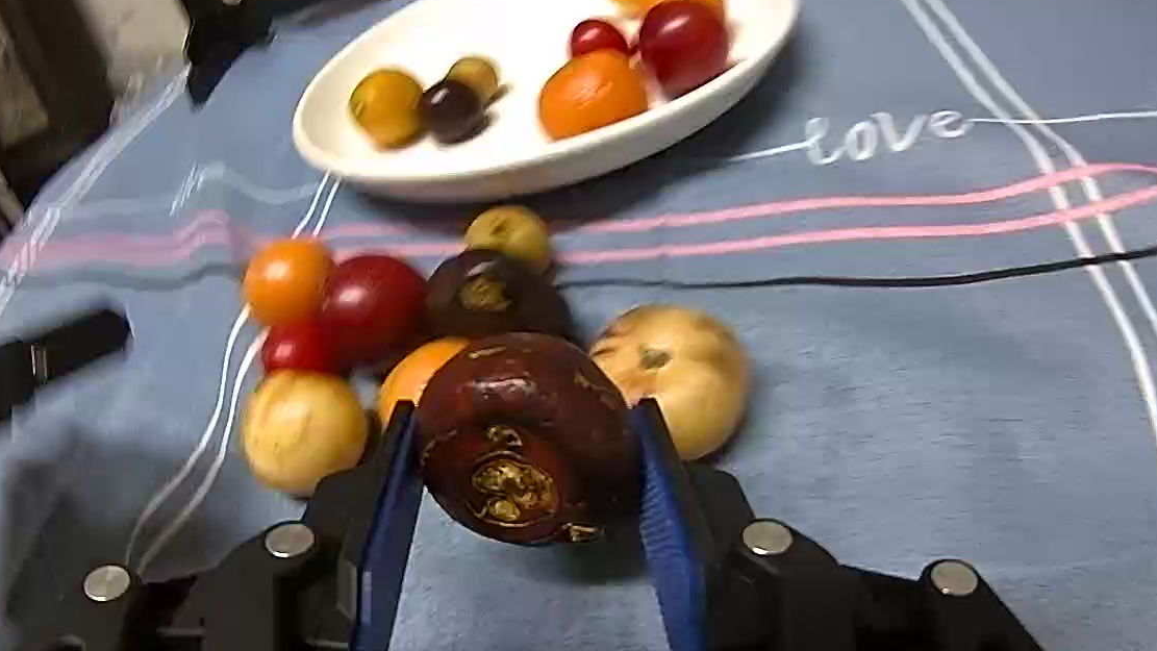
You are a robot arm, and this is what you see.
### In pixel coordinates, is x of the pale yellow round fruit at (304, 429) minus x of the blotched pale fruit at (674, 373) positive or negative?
negative

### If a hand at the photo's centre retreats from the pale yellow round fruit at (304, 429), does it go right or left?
right

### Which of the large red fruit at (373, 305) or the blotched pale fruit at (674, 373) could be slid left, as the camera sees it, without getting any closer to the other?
the large red fruit

